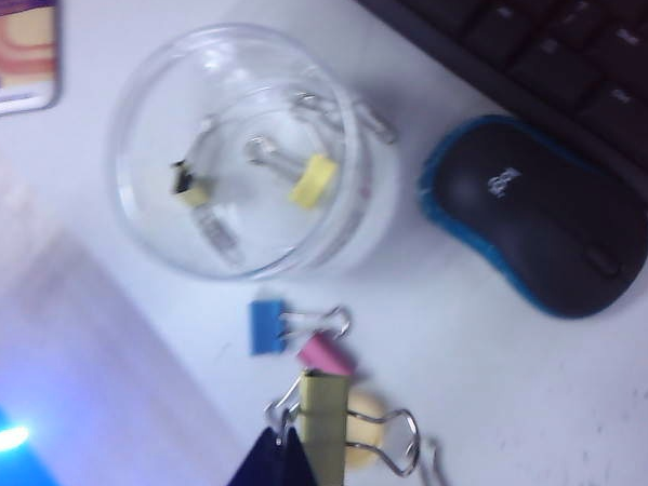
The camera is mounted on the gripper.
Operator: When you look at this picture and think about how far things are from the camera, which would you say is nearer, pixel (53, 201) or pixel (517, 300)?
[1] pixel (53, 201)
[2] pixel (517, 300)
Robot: 2
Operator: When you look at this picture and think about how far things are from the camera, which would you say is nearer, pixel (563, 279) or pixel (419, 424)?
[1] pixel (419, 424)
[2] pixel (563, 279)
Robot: 2
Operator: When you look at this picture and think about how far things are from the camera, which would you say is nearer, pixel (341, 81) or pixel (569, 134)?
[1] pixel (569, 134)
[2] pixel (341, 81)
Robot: 1
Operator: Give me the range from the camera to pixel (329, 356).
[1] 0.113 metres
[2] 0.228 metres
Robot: 2
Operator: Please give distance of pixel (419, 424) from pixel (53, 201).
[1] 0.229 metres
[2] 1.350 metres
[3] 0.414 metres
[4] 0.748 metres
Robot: 1
